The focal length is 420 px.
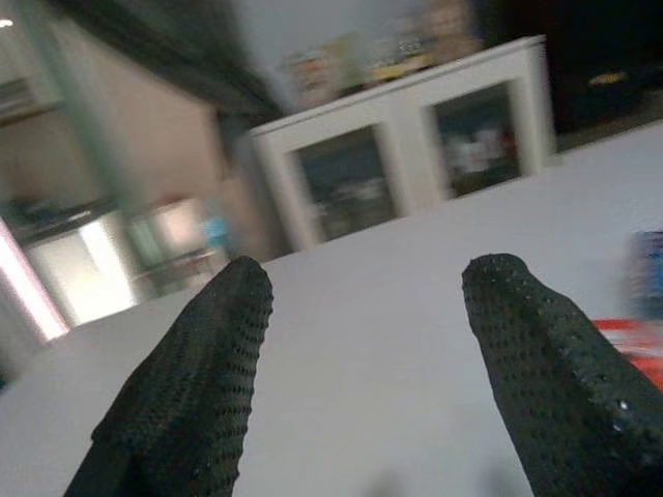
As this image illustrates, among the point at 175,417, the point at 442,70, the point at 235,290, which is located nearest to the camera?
the point at 175,417

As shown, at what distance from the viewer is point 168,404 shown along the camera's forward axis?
0.194 feet

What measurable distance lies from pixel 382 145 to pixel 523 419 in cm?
93.7

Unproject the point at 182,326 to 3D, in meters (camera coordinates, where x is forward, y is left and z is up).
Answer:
(0.071, 0.026, -0.013)

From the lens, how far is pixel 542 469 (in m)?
0.072

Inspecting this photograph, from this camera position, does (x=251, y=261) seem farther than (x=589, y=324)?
Yes

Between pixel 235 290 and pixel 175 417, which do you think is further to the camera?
pixel 235 290

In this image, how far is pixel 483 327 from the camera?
0.096m

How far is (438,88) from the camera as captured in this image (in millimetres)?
949

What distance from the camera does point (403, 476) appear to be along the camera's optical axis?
22.1 cm

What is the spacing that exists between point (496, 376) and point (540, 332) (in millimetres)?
24

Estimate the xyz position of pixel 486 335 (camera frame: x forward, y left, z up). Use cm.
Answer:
(9.5, -3.4, -2.0)

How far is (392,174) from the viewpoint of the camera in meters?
0.996

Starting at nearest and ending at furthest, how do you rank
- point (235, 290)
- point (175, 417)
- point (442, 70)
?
point (175, 417) < point (235, 290) < point (442, 70)

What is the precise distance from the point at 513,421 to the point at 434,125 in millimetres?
971

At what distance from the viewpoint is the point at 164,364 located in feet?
0.210

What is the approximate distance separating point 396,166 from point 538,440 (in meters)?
0.953

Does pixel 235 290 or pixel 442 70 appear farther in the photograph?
pixel 442 70

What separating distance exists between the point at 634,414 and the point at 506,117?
3.503 feet

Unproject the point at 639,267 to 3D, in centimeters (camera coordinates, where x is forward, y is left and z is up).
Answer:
(31.3, -22.8, -1.4)

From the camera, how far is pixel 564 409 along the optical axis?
6.4cm

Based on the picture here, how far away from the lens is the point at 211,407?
0.065m

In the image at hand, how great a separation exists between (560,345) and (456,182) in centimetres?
101.1
